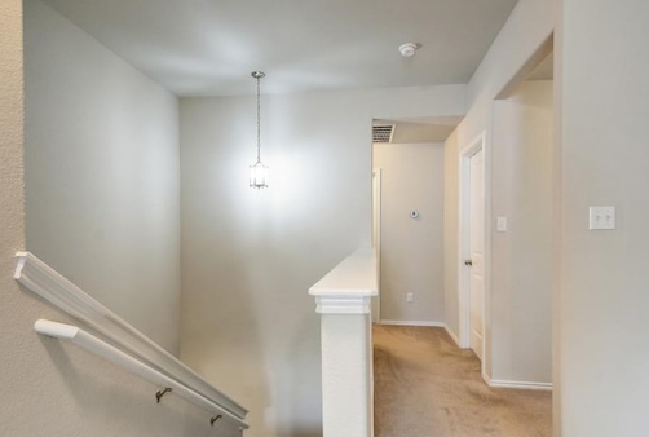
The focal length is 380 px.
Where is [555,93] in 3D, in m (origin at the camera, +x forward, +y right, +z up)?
(1.88, 1.11, 0.60)

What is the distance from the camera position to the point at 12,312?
0.84 metres

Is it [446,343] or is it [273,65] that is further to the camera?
[446,343]

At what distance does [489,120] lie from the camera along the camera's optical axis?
2940 mm

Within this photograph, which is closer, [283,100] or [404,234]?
[283,100]

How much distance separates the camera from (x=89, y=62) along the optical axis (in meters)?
2.69

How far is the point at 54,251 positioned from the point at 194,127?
6.50ft

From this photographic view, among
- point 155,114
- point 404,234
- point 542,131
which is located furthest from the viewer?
point 404,234

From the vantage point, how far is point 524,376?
9.04 ft

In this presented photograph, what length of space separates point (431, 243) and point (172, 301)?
317 cm

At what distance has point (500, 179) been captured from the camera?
290cm

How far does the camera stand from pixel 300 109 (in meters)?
3.81

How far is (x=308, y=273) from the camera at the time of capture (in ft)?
12.3

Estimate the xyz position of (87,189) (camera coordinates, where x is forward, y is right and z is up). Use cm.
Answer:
(262, -161, 19)

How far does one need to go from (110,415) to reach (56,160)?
72.6 inches

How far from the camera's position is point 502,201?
9.51 ft

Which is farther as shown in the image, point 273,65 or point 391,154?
point 391,154

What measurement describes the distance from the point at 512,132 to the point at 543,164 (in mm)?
334

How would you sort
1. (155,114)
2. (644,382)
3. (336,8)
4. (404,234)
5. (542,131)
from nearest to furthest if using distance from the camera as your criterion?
(644,382) < (336,8) < (542,131) < (155,114) < (404,234)

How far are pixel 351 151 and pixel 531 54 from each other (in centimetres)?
183

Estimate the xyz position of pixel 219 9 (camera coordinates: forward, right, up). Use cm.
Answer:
(244, -65, 128)

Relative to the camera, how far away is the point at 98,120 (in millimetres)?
2744

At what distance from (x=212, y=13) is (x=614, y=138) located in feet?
7.65
